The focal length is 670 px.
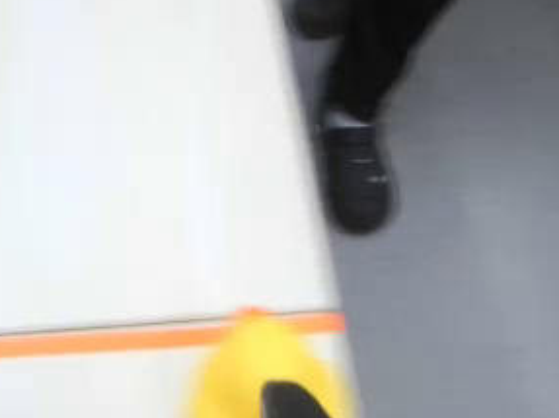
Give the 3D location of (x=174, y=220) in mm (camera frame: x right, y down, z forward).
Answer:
(-48, 6, 311)

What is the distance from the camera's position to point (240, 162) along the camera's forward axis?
333 mm

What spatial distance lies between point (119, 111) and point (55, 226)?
7.2 cm

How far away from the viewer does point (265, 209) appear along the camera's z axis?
32.1 cm

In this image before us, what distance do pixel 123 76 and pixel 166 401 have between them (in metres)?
0.172

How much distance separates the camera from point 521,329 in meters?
0.960

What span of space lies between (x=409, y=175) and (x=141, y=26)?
0.774m

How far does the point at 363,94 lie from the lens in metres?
1.018

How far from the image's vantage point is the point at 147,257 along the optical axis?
299 millimetres

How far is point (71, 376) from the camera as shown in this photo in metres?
0.262

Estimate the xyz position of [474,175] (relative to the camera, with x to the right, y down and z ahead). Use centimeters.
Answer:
(28.5, -5.0, 110.4)

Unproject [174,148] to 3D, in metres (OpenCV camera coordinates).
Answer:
(-0.051, -0.030, 0.331)

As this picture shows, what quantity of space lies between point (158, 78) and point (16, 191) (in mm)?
98

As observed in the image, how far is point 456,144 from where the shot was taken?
1137 mm

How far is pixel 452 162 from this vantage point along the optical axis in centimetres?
111.5

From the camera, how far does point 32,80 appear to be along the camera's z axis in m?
0.333

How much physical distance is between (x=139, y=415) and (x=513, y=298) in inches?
31.93

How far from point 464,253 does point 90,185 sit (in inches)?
31.06
